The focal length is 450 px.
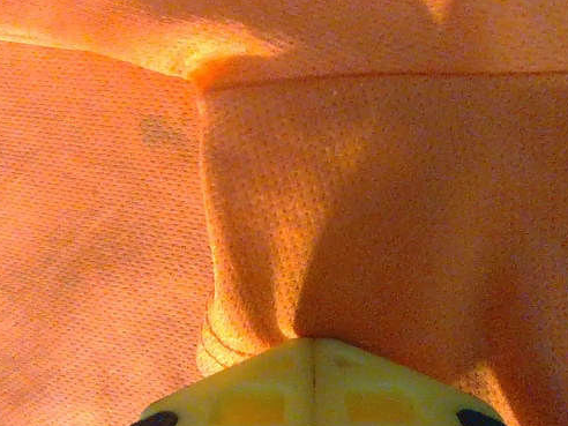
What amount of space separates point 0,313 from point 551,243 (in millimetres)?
134

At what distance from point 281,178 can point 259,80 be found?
0.02 meters

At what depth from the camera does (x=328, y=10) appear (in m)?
0.08

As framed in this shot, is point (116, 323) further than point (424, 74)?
Yes

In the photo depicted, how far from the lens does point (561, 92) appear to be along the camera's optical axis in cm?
7.4

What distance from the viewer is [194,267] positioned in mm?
104

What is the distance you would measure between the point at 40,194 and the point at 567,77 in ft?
0.39

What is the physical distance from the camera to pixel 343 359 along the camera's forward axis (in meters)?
0.08

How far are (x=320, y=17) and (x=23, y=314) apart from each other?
0.348ft

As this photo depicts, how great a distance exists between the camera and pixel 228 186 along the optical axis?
81 millimetres

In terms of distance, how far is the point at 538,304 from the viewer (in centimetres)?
7.7

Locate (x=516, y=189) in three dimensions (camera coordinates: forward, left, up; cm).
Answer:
(7.8, -4.2, 0.4)

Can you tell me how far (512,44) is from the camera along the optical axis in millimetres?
76

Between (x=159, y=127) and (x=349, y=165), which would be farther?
(x=159, y=127)

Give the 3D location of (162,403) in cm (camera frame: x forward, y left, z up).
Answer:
(6.9, 1.8, -2.8)

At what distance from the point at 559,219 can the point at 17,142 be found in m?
0.12

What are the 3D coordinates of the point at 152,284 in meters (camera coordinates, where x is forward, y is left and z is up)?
(0.109, 0.031, -0.017)

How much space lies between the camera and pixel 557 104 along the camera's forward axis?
7.5 centimetres

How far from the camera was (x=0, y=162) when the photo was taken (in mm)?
121

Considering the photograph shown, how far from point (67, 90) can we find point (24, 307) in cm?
5.8

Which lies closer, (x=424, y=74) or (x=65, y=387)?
(x=424, y=74)
